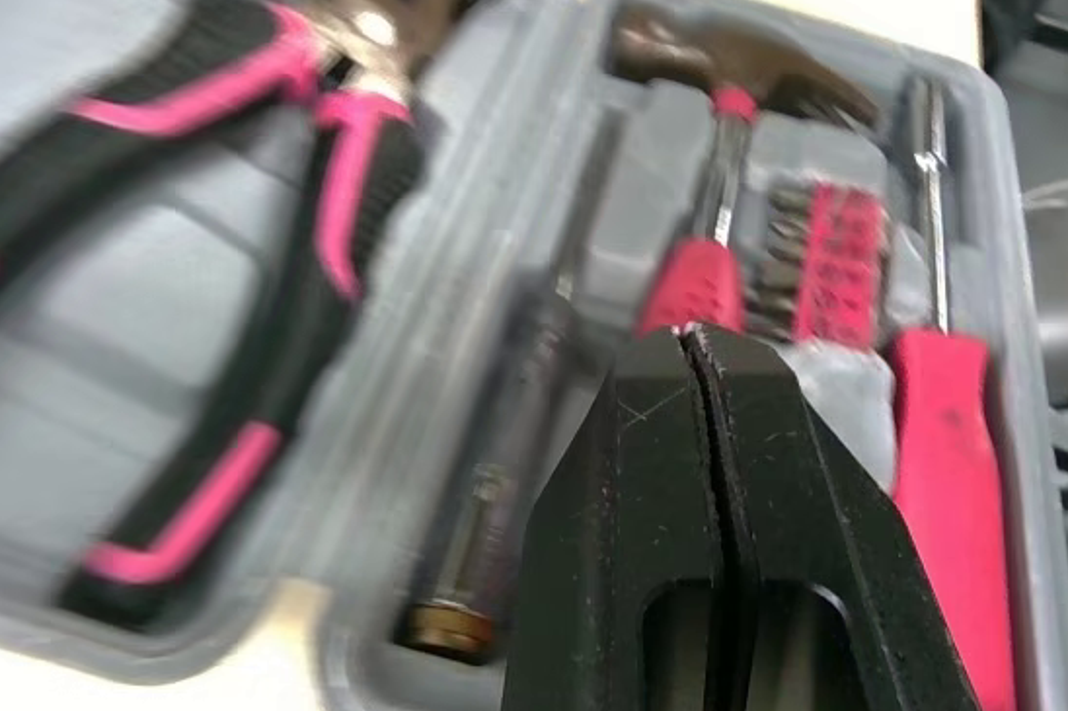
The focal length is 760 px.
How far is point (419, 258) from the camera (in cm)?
15.6
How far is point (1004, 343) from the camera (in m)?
0.163
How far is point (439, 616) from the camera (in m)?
0.113
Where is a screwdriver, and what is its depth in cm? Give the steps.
Position in the image: (948, 487)
Endpoints: (897, 423), (983, 417)
Apparent span = sqrt((983 - 897)^2 + (423 - 417)^2) = 86 px
True span: about 1.7 cm
Depth = focal length * true span / apparent span = 760 * 1.7 / 86 = 15.0 cm
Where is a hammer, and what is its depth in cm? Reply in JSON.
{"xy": [749, 73], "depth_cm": 19.9}
